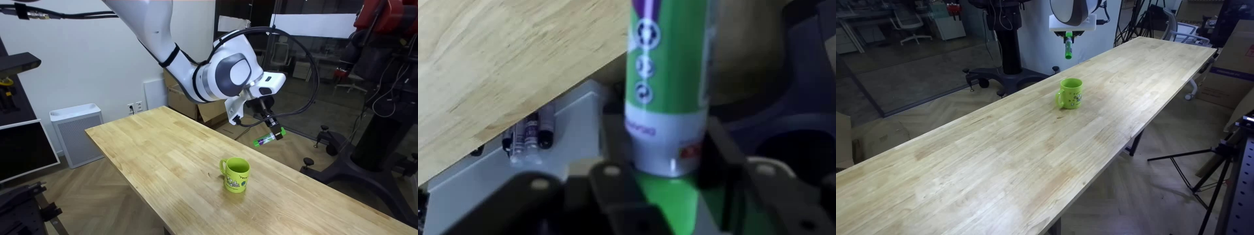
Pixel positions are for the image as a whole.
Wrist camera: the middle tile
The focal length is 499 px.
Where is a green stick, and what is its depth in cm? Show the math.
Location: (675, 27)
Edge pixels: (628, 53), (711, 61)
Apparent size = √((711 − 628)² + (61 − 53)²) = 83 px
Real size ≈ 2.4 cm
Depth = focal length × real size / apparent size = 499 × 2.4 / 83 = 14.4 cm
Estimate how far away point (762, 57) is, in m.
1.56
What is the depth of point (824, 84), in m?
1.28
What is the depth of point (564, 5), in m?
0.41
